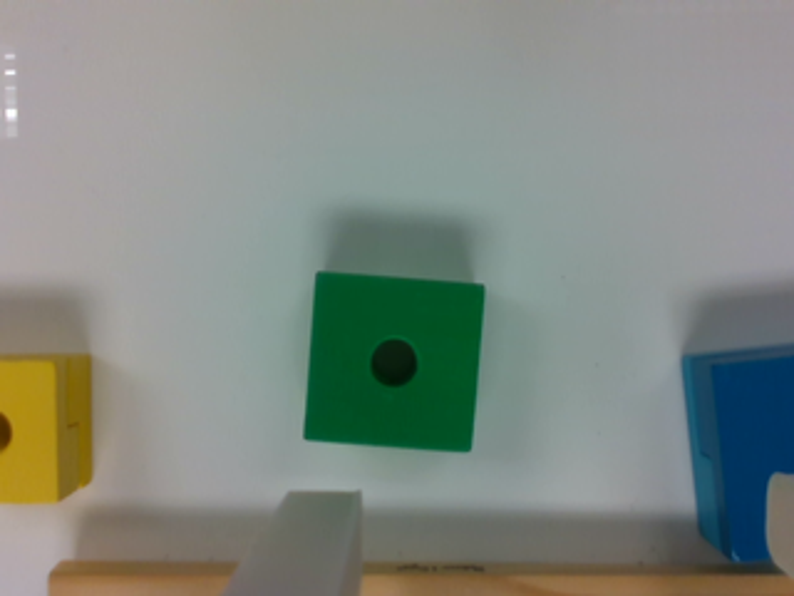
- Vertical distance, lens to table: 0.29 meters.
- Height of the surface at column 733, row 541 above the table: 0.03 meters.
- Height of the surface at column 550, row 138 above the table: 0.00 meters.
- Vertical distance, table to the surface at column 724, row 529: 0.03 meters.
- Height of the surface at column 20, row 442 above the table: 0.03 meters.
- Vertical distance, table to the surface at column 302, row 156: 0.00 meters.
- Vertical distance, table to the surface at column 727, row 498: 0.03 meters.
